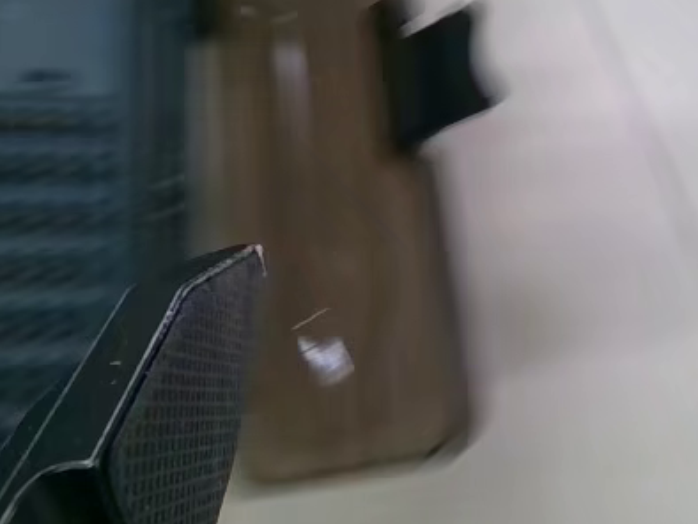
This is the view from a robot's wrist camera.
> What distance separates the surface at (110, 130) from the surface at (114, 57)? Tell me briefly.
3.1 cm or so.
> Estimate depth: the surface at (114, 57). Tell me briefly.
Close to 25.8 cm.
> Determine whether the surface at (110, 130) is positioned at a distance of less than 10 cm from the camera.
No.
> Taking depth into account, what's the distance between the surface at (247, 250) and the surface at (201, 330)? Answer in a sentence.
The distance is about 2.2 cm.
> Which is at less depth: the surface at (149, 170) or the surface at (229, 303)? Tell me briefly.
Should be the surface at (229, 303).
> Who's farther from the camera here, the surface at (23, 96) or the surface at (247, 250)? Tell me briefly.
Farther: the surface at (23, 96)
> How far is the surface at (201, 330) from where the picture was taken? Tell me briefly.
Depth: 8.0 cm.
